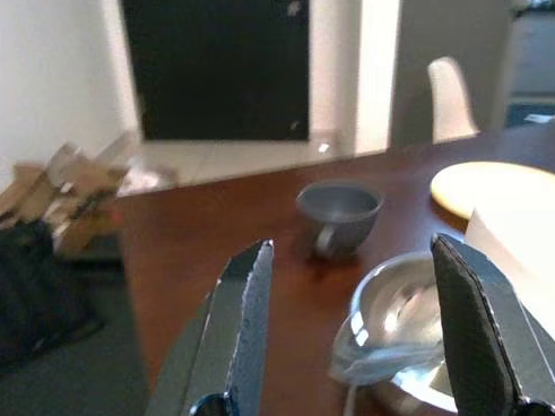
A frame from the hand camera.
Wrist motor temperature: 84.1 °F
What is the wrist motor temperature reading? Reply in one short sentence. The wrist motor temperature is 84.1 °F.
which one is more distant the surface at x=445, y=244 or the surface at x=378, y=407 surface at x=378, y=407
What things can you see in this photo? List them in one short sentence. I can see a dark mug, a shiny metal bowl, a pale yellow plate, a wooden table, a chair and two gripper fingers.
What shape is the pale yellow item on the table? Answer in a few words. Round and flat
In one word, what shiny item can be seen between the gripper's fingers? Bowl
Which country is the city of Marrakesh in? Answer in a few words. It is in Morocco
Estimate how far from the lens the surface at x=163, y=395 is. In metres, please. 0.070
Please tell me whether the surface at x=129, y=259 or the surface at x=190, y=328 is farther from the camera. surface at x=129, y=259
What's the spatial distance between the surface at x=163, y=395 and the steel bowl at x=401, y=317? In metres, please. 0.311
